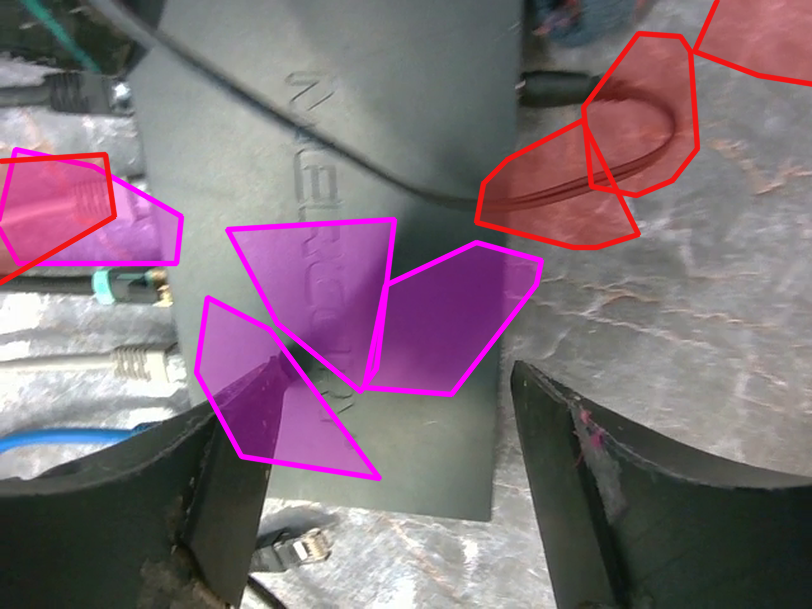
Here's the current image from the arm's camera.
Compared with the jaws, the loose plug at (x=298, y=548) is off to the left.
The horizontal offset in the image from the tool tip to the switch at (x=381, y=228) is 0.4cm left.
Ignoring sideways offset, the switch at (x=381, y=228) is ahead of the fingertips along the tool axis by 2.0cm.
